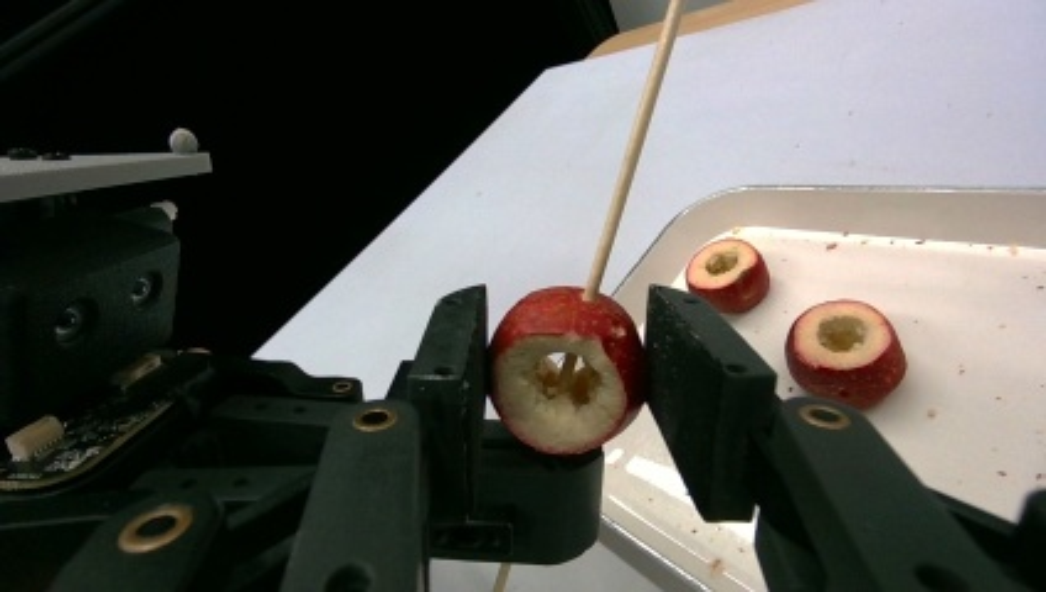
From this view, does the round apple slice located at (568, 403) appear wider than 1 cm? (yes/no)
Yes.
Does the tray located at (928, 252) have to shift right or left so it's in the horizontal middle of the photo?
Left.
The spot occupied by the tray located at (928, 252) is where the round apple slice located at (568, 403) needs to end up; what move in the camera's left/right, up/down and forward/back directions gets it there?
Right by 13.0 cm, up by 3.1 cm, forward by 9.6 cm.
